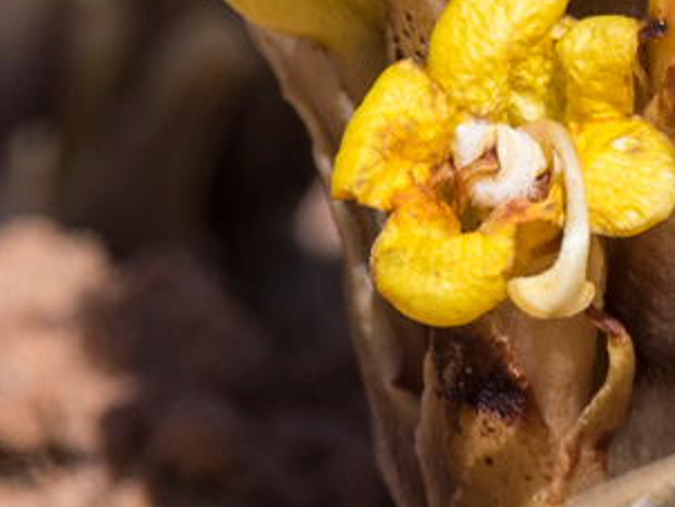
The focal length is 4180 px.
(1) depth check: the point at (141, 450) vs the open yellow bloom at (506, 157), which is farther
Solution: the point at (141, 450)
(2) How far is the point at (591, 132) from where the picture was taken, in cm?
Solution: 21.7 cm
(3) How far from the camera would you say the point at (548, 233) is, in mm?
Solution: 217 mm
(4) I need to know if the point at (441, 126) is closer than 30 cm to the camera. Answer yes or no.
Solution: yes
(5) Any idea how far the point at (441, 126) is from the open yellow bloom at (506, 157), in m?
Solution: 0.006 m
